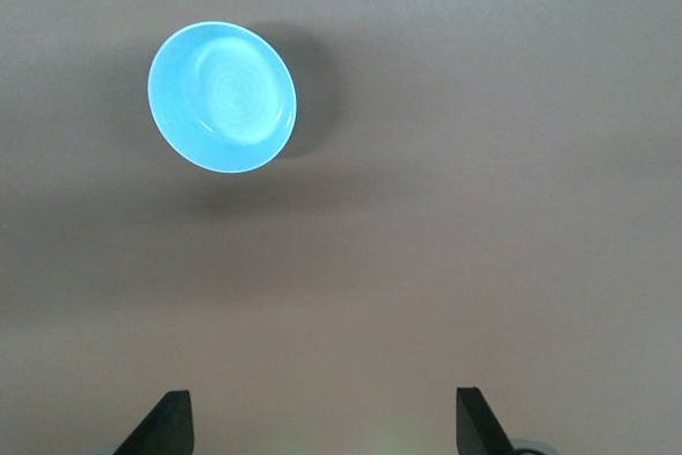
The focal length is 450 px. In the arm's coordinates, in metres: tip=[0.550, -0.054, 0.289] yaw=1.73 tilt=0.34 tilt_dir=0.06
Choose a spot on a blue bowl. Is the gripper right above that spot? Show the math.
Blue bowl: at (222, 96)
Spot straight below the gripper: (349, 160)
Gap right in the image: about -0.114 m
Gap up in the image: about 0.061 m
Image right, in the arm's axes = (cos(yaw), sin(yaw)) = (cos(1.73), sin(1.73)) = (-0.159, 0.987)
Image up, in the arm's axes = (-sin(yaw), cos(yaw)) = (-0.987, -0.159)
Move = gap right * image right + gap up * image up = -0.114 * (-0.159, 0.987) + 0.061 * (-0.987, -0.159) = (-0.042, -0.122) m
Target = tip + move = (0.550, -0.054) + (-0.042, -0.122) = (0.508, -0.176) m
Length of the move = sqrt((-0.042)^2 + (-0.122)^2) = 0.129 m
Lined up (within 0.02 m)? 0.129 >= 0.02, so no
